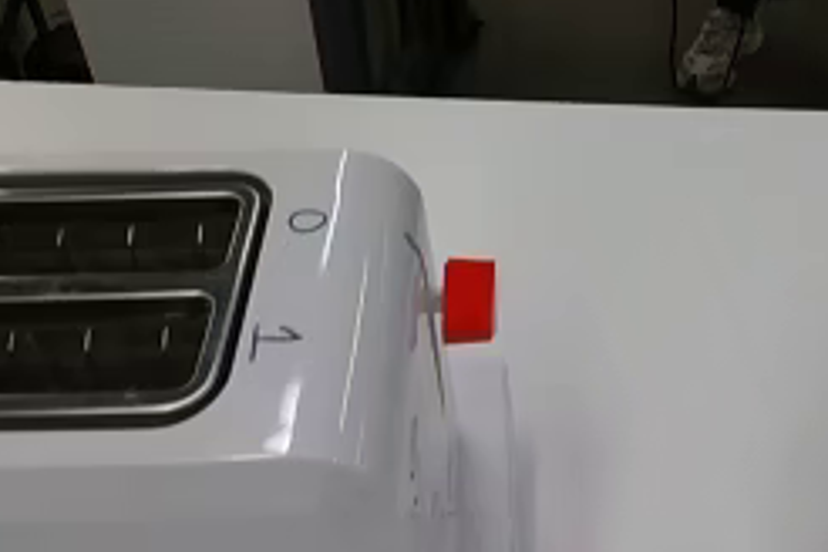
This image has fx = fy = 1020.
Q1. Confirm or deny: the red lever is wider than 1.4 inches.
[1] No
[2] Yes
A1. [1] No

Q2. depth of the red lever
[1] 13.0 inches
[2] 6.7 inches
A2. [1] 13.0 inches

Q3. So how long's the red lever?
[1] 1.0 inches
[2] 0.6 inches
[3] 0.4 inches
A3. [1] 1.0 inches

